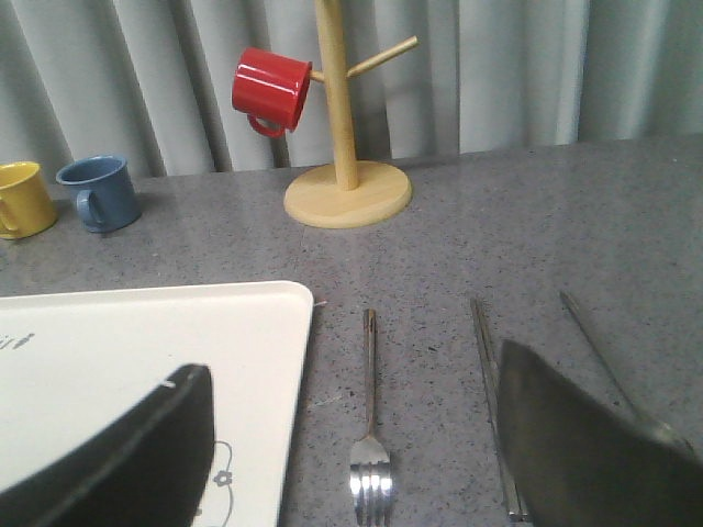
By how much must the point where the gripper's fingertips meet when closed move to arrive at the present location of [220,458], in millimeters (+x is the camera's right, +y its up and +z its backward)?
(-84, -100, -229)

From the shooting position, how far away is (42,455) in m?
0.360

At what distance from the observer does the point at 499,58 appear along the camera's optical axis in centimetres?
63.3

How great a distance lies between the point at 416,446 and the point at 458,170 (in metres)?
0.391

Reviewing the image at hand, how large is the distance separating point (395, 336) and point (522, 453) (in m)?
0.320

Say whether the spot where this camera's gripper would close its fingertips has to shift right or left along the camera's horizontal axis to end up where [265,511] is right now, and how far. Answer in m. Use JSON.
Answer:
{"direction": "left", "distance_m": 0.051}

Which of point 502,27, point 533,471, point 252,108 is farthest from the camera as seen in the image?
point 502,27

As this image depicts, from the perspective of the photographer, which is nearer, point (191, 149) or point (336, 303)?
point (336, 303)

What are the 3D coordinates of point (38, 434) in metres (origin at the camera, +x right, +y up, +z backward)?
(-0.213, -0.126, -0.375)

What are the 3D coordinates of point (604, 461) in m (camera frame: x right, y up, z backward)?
(0.035, -0.029, -0.074)

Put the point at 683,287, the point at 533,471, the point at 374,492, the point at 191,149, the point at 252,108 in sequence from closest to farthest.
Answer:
the point at 533,471 < the point at 374,492 < the point at 683,287 < the point at 252,108 < the point at 191,149

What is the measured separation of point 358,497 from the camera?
313mm

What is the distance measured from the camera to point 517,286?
45.9cm

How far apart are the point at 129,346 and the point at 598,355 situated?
0.359m

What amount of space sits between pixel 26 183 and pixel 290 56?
0.336m

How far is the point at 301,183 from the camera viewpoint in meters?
0.642

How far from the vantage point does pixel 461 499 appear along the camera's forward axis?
30.7cm

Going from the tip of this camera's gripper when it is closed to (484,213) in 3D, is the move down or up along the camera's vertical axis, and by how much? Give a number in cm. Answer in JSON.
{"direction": "up", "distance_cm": 7.1}

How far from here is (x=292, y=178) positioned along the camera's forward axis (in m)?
0.683

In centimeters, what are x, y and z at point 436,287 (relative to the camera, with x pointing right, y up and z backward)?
(7.7, -3.2, -47.0)

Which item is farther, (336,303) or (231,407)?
(336,303)

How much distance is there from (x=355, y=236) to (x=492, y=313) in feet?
0.570

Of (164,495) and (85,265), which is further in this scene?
(85,265)

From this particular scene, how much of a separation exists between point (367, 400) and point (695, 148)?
20.43 inches

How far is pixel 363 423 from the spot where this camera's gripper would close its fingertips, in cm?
25.5

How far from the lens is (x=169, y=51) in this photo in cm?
66.1

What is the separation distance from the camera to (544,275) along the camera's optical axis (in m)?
0.466
